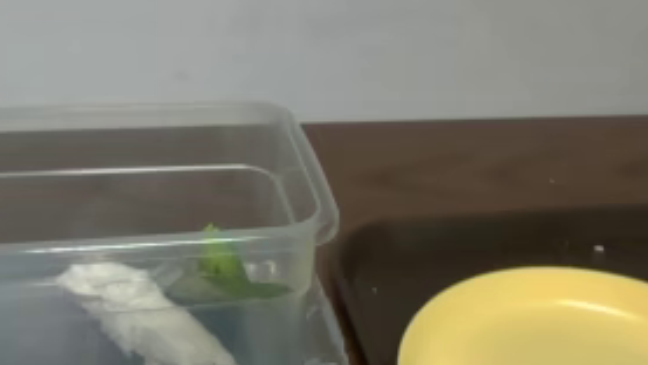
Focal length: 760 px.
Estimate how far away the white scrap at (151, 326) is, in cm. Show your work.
Actual size ≈ 2.7 cm
Edges: (124, 353), (174, 306)
Size in the image = sqrt((174 - 124)^2 + (353 - 306)^2) = 69 px
Depth = focal length * actual size / size in the image = 760 * 2.7 / 69 = 29.7 cm
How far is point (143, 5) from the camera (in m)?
0.550
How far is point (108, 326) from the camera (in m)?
0.285
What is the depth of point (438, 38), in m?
0.602
